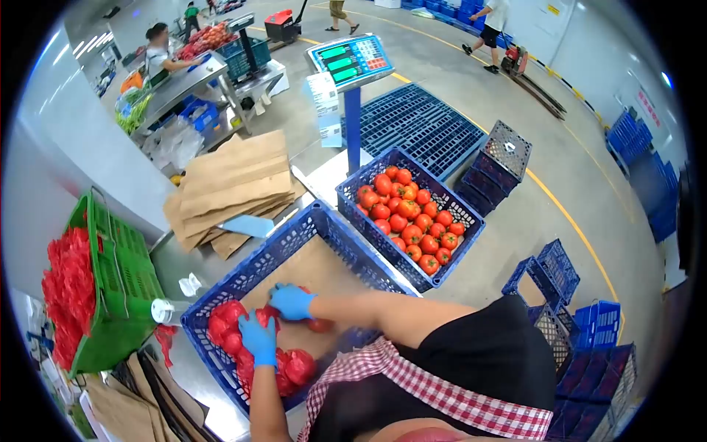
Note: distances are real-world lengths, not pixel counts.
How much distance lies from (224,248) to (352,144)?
1.916ft

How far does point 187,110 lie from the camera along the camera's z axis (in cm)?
173.4

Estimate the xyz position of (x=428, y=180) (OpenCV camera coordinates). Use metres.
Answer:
(0.323, -0.155, 0.877)

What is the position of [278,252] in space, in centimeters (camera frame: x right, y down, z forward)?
(-18.4, 8.9, 56.9)

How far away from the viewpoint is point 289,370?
1.492ft

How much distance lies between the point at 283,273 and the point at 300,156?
4.827 ft

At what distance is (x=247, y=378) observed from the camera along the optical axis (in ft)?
1.459

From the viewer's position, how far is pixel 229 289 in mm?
504

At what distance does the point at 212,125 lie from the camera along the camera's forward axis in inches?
68.85

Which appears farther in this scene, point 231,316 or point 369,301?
point 231,316

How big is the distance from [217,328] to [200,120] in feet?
6.711

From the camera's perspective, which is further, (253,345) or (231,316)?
(231,316)

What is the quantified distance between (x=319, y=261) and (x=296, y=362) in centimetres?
28.8

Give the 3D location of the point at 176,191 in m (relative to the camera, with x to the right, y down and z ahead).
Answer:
(-0.636, -0.102, 0.654)

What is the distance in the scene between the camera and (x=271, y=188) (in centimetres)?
65.6

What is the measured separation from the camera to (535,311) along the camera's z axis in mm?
882

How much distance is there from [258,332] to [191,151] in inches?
76.66

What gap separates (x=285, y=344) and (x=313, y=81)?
0.694 metres

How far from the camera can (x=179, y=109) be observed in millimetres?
1787

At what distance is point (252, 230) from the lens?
2.219 ft

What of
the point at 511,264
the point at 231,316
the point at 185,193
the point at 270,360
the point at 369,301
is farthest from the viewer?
the point at 511,264

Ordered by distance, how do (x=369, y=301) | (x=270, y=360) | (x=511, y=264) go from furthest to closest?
(x=511, y=264), (x=270, y=360), (x=369, y=301)

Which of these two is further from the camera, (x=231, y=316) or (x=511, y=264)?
(x=511, y=264)
